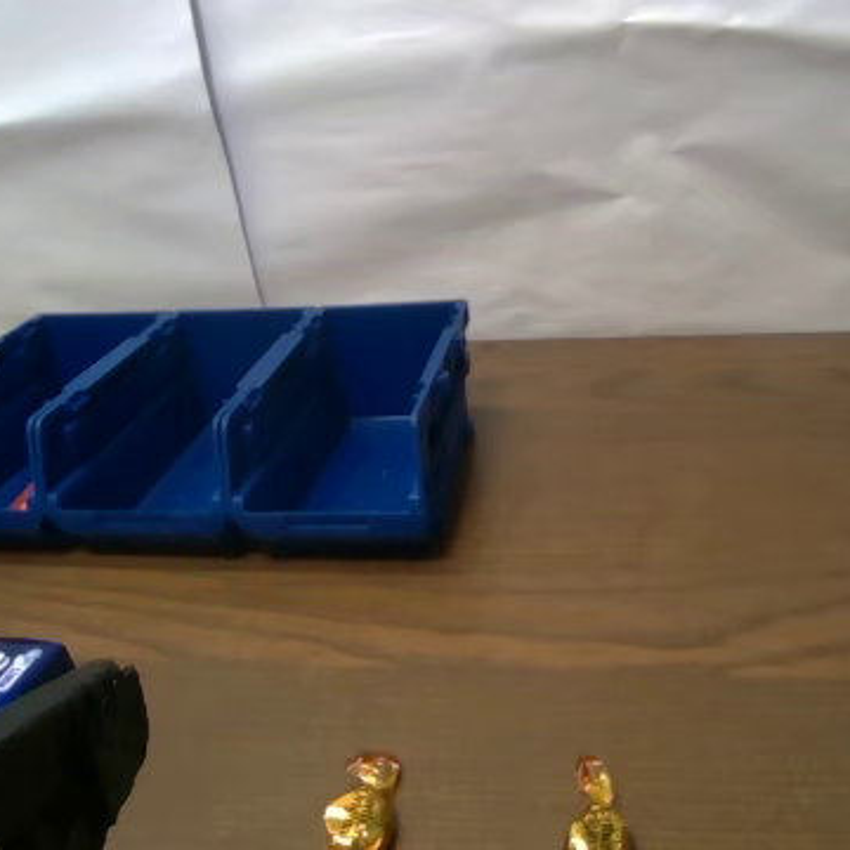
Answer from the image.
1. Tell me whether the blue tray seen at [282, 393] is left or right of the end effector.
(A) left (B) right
(A) left
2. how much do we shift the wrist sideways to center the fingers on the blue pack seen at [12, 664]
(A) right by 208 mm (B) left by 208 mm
(B) left by 208 mm
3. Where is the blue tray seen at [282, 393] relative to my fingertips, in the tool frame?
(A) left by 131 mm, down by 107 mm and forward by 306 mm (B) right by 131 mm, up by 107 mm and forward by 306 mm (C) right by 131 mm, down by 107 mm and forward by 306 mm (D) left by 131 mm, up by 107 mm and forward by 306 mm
(A) left by 131 mm, down by 107 mm and forward by 306 mm
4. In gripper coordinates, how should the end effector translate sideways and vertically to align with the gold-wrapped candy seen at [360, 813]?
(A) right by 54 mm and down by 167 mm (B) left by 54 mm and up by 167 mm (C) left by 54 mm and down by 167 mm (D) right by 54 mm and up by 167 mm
(C) left by 54 mm and down by 167 mm
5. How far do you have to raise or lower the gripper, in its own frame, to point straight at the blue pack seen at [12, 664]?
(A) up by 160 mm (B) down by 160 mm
(B) down by 160 mm
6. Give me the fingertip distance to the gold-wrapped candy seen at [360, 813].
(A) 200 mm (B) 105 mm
(A) 200 mm
